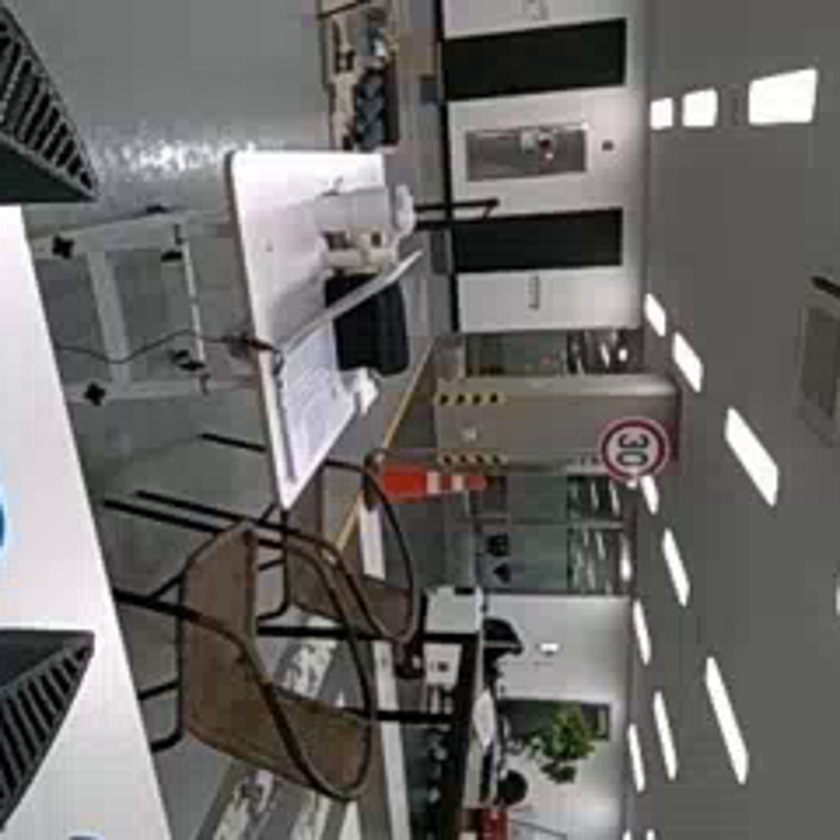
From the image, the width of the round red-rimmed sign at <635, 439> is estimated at 0.5 m.
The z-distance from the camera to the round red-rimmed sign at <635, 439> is 5.0 m.
